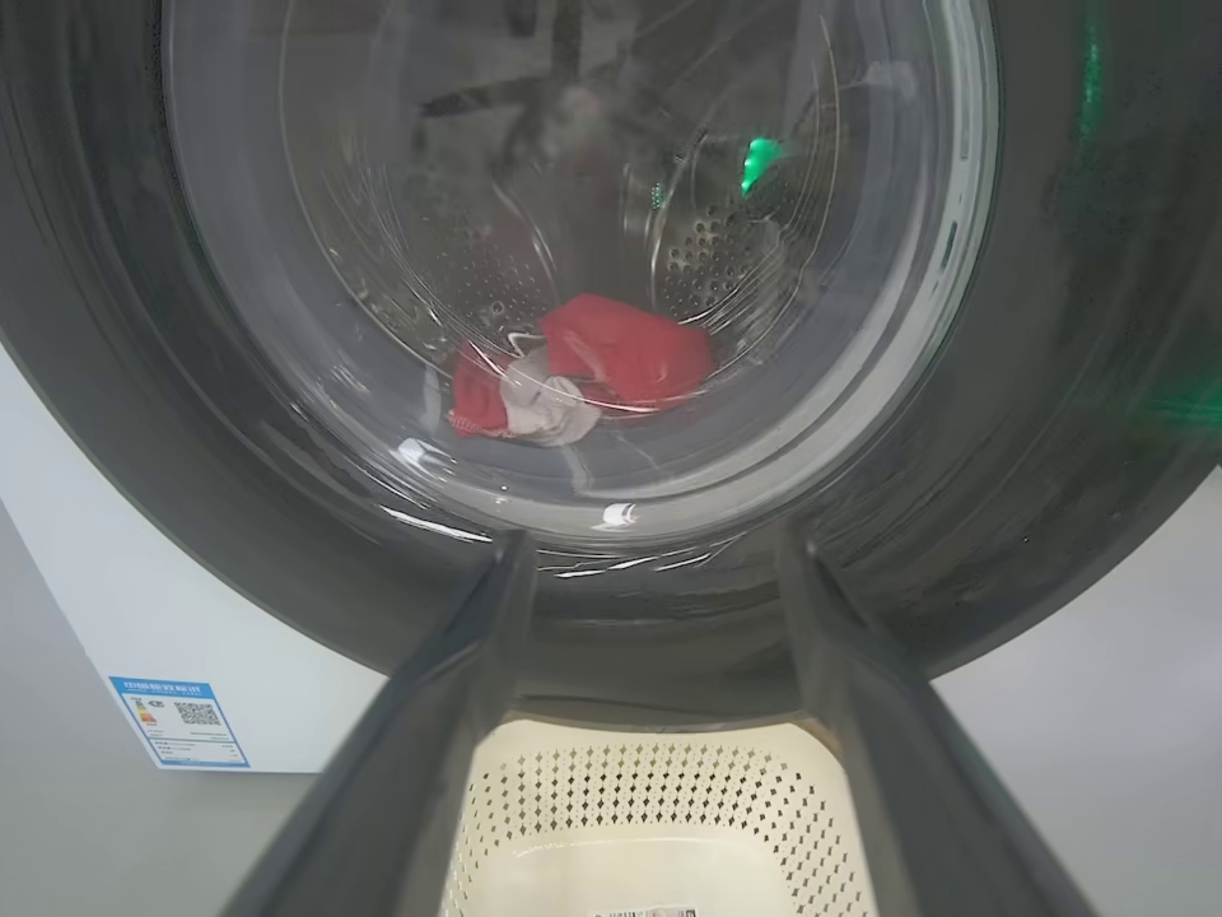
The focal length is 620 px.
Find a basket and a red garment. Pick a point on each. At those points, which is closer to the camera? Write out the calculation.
Basket: pixel (624, 823), depth ≈ 47.0 cm
Red garment: pixel (624, 348), depth ≈ 37.0 cm
Depths: 37.0 < 47.0
Answer: red garment
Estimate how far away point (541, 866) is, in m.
0.447
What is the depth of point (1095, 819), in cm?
52.9
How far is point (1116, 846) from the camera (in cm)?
51.1
